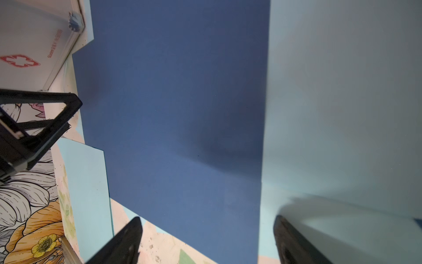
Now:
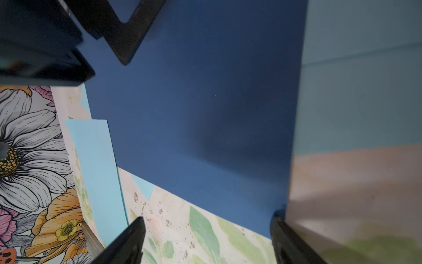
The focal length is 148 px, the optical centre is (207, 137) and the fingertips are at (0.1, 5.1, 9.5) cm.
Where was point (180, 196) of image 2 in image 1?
[171, 233]
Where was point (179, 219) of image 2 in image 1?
[168, 257]
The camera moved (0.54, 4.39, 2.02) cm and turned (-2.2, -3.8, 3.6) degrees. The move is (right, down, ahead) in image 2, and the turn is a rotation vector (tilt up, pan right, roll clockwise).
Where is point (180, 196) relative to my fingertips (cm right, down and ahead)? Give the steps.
Match in image 1: (171, 233)
Lens distortion: small, but non-square pixels can throw off triangulation
Estimated depth ≈ 14.9 cm
Right of the camera ≈ -2.7 cm
Down from the camera ≈ 5.5 cm
From the fingertips = (right, down, depth) - fingertips = (-2.7, 5.5, 14.9) - (0.1, 5.1, 9.5) = (-2.8, 0.4, 5.4) cm
If I closed now, would that point be between the fingertips? no
